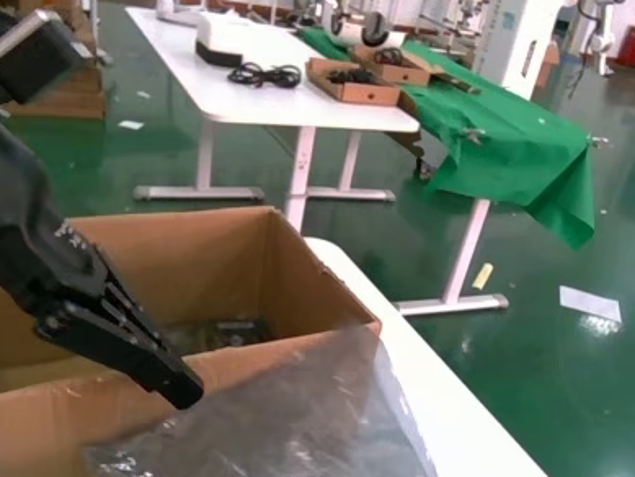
Relative to the camera, is the spot at <593, 404> nearer than the spot at <121, 299>? True or false?
False.
So how far away from us is the spot at <609, 177> in this picture? Give it in m. Just the number.
4.28
Figure out the depth difference between the spot at <368, 201> and the closer spot at <497, 314>
Give it in m. Just the number.
0.78
What's the distance to the spot at <498, 392> from the camera position? Give it in m. Just the number.
1.94
